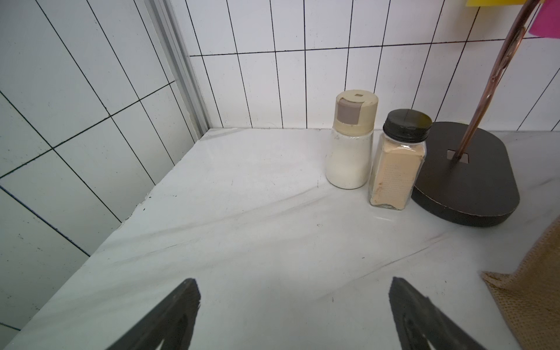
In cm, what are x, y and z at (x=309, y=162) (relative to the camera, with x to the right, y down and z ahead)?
(3.4, -2.2, 33.1)

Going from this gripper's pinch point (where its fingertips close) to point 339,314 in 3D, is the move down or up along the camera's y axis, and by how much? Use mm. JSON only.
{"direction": "down", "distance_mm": 62}

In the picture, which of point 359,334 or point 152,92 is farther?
point 152,92

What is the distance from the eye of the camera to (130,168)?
12.80 inches

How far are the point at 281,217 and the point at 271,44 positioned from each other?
29.7 centimetres

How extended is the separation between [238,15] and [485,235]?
1.508ft

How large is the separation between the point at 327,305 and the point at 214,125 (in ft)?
1.42

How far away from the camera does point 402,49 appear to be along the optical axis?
332 millimetres

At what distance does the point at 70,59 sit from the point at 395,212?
0.44 meters

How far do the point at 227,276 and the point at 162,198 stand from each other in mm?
170

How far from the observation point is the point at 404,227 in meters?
0.23

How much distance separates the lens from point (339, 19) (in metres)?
0.32

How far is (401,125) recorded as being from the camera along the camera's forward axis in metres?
0.19

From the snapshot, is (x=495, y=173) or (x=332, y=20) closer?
(x=495, y=173)

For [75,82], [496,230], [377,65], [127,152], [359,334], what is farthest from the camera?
[377,65]

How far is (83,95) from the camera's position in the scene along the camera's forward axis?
260 mm

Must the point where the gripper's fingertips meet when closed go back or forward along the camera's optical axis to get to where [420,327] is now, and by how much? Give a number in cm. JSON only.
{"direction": "back", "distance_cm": 2.4}

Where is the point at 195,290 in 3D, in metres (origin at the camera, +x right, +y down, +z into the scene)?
(-0.045, 0.051, 0.093)

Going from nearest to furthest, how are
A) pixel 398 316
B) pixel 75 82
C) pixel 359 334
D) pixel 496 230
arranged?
1. pixel 398 316
2. pixel 359 334
3. pixel 496 230
4. pixel 75 82

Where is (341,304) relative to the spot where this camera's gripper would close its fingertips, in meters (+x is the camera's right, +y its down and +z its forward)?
(0.046, 0.057, 0.079)

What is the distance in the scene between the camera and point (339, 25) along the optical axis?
12.89 inches

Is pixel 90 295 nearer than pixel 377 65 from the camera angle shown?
Yes

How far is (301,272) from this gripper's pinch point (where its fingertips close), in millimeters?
110

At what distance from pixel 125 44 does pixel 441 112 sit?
0.56 meters

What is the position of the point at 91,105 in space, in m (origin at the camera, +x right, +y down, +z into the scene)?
(-0.271, -0.090, 0.269)

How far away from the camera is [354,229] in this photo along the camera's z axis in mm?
229

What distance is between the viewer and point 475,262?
19.3 cm
